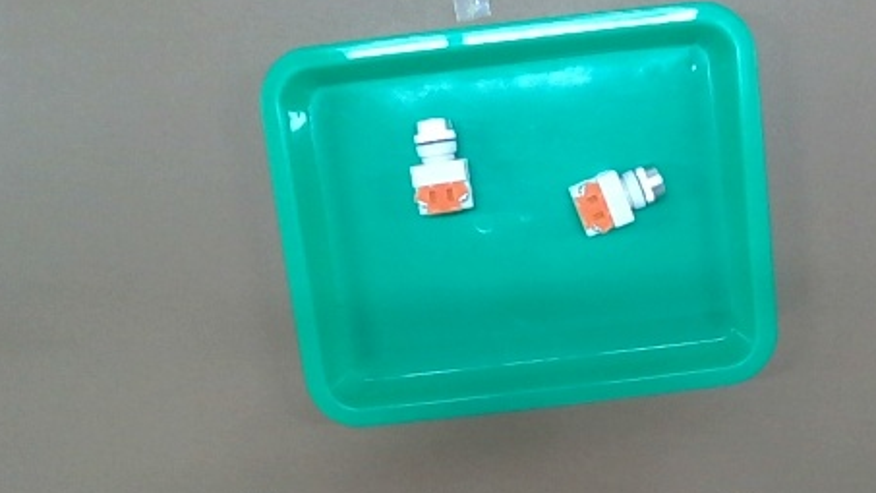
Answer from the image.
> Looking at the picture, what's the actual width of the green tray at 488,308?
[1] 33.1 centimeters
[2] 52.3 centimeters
1
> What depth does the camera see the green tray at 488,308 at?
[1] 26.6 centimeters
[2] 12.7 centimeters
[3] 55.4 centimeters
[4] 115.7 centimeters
3
